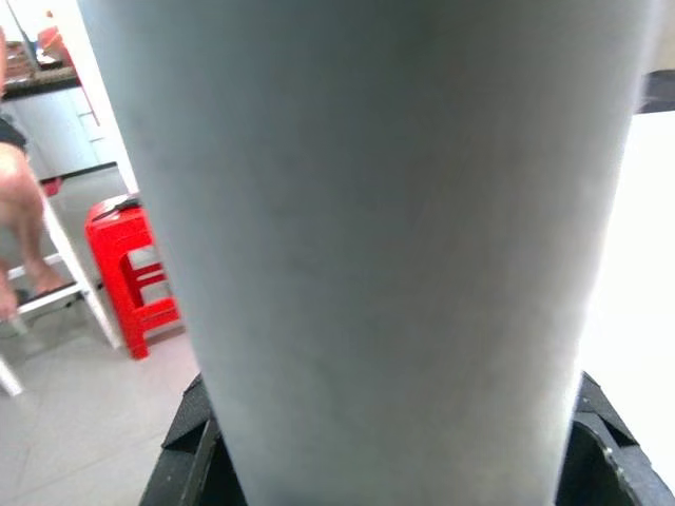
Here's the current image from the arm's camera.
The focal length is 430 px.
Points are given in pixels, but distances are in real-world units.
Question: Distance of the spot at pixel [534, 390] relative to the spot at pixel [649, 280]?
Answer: 10.4 in.

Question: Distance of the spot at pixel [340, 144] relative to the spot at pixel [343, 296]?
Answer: 0.6 in.

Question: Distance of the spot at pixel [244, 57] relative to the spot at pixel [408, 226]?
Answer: 0.8 in.

